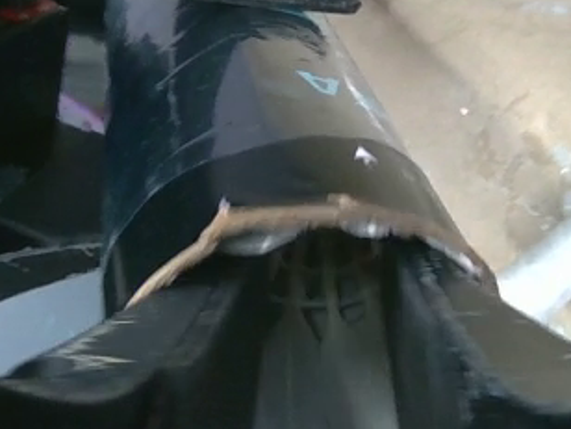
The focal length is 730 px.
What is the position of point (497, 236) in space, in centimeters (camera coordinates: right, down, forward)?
(10.3, 1.1, 35.2)

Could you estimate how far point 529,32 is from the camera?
1.077 feet

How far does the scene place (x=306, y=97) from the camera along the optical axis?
129 mm

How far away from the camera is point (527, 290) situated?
11.54 inches

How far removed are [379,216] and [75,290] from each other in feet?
1.570

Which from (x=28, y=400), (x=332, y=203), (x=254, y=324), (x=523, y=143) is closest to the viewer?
(x=28, y=400)

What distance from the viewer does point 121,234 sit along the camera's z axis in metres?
0.122

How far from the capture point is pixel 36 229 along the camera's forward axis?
0.628 ft

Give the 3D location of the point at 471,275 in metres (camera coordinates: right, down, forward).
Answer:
(0.028, 0.009, 0.110)

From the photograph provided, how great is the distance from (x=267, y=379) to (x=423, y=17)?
26.6 cm

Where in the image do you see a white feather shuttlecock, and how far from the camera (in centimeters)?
[340, 403], 13.9 centimeters

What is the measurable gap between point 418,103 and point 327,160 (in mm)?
269

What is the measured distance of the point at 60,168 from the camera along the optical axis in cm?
21.4

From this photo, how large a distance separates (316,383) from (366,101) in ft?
0.179

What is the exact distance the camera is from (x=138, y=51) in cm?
16.2

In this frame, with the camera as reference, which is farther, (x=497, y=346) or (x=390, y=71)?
(x=390, y=71)

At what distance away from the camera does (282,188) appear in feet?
0.347

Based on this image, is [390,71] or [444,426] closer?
[444,426]
